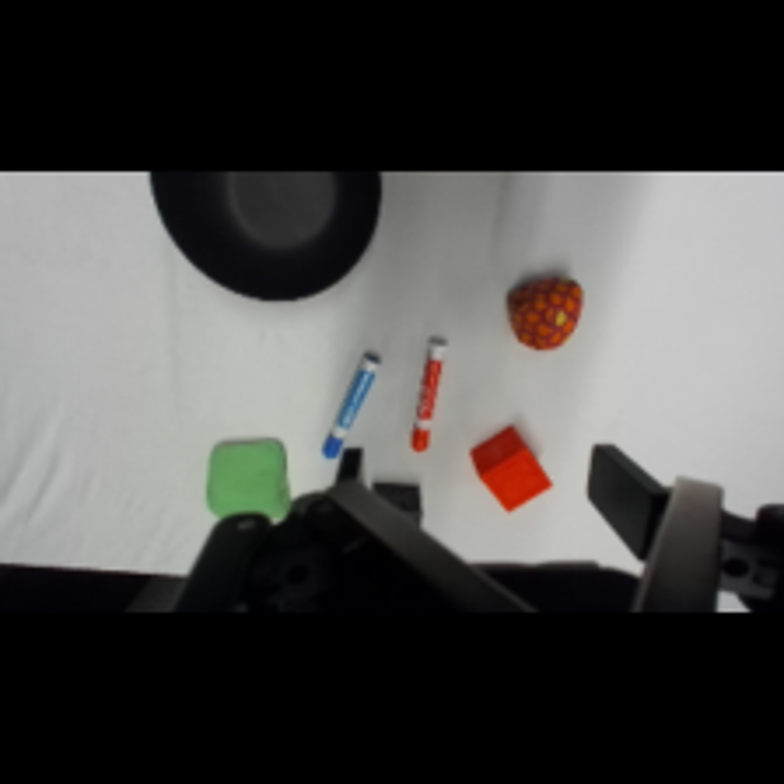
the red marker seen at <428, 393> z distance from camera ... 43.4 cm
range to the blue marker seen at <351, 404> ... 43.8 cm
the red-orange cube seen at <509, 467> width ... 6.1 cm
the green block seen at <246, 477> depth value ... 45.3 cm
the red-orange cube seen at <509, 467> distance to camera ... 43.3 cm
